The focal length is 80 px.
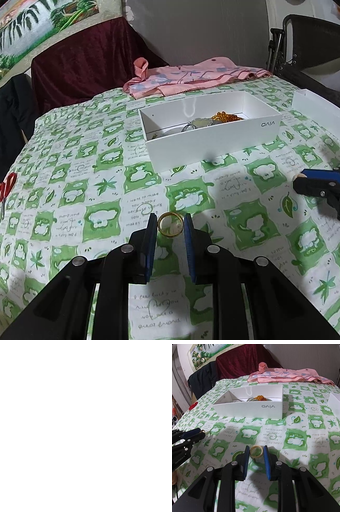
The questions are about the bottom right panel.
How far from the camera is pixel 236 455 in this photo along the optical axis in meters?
0.133

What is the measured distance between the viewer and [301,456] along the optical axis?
0.344ft

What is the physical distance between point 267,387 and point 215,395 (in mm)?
333

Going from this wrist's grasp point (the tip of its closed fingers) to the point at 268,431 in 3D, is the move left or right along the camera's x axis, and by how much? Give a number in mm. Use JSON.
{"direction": "right", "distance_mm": 23}

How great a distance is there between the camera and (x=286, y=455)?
0.113m

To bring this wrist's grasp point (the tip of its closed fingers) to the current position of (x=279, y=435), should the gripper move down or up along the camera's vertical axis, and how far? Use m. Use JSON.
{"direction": "up", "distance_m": 0.025}

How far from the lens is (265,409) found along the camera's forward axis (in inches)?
6.22

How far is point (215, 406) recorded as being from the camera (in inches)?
7.66

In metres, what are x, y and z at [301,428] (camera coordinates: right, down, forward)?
(0.090, 0.000, 0.138)

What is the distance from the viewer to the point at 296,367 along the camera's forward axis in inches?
19.18

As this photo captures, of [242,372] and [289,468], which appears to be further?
[242,372]

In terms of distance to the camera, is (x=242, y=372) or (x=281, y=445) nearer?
(x=281, y=445)

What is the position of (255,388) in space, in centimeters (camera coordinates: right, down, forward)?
(-0.2, -12.1, 22.2)

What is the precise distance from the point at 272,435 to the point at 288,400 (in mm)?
130

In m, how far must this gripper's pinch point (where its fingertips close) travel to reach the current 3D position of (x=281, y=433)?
0.054

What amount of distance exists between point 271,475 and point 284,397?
0.224m

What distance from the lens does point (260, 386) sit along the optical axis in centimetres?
21.1

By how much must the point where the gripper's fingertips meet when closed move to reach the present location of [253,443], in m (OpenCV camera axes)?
(-0.007, -0.010, 0.013)

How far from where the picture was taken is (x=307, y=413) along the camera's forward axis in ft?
0.521

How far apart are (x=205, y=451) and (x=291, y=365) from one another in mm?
832

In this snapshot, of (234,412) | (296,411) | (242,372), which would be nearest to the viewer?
(296,411)

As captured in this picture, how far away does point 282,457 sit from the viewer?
112mm

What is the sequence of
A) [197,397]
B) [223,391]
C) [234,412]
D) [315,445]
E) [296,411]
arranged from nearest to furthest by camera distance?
[315,445] → [296,411] → [234,412] → [223,391] → [197,397]

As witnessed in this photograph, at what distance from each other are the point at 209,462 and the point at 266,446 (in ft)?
0.384

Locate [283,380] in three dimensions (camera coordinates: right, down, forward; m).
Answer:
(0.128, -0.224, 0.312)

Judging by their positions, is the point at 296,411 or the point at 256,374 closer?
the point at 296,411

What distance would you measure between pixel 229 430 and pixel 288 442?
0.128 meters
